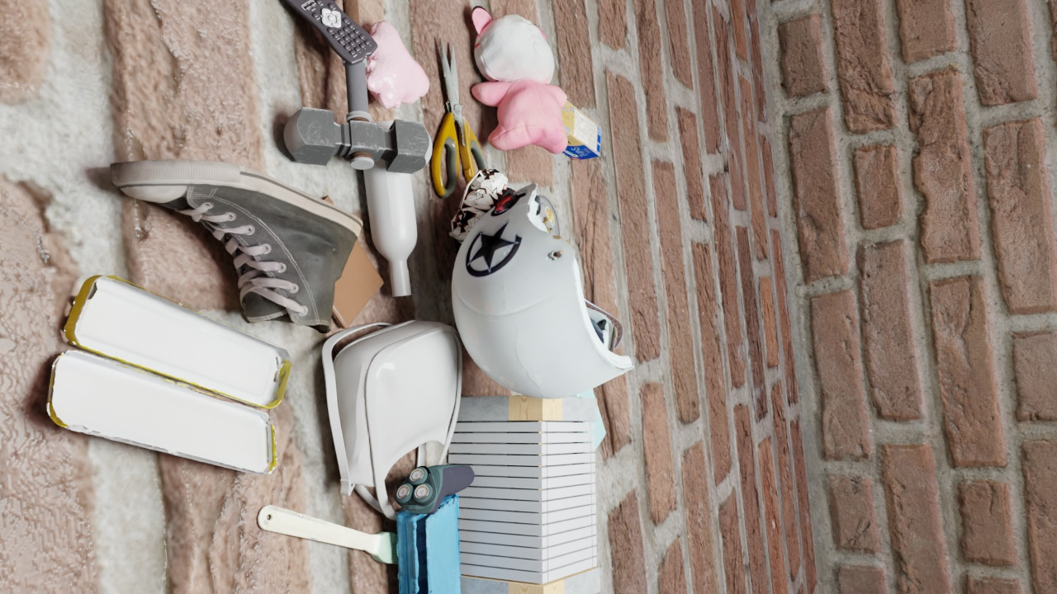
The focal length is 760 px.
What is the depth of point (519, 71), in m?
1.046
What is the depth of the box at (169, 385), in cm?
63.9
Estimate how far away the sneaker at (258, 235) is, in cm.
66.9
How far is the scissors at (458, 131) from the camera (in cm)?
103.3
